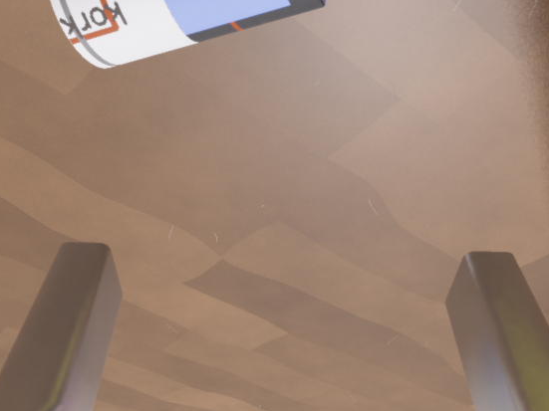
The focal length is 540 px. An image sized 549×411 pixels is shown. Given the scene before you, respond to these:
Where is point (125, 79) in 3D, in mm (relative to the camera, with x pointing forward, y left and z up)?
(180, 50, 42)

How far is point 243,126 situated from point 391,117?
0.052m

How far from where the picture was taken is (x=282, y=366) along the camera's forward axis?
35.7 cm

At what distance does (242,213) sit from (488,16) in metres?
0.122

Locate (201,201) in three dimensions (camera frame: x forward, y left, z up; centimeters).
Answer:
(22.8, 3.1, 0.2)

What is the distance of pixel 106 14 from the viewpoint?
0.125 m

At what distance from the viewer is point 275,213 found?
9.17 inches

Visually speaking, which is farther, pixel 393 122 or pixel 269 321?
pixel 269 321

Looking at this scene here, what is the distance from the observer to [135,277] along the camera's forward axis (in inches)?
10.87

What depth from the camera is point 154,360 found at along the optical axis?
35.6 cm

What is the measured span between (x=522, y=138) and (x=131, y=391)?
0.325m

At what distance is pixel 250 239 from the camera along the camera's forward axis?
248 millimetres

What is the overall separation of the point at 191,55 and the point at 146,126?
1.46 inches

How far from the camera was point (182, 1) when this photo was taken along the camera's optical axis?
0.122m

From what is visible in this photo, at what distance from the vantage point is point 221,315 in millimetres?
305

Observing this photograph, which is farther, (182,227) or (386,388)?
(386,388)
